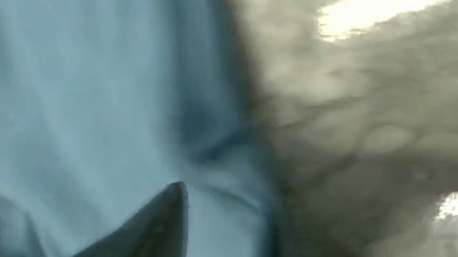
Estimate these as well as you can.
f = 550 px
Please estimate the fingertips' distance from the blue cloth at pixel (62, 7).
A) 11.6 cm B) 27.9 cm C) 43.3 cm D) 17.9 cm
D
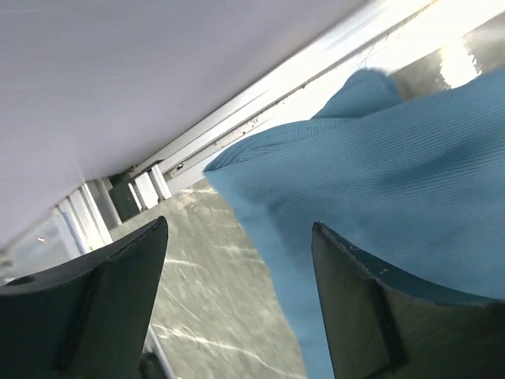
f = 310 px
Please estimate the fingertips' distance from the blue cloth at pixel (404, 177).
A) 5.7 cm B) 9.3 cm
B
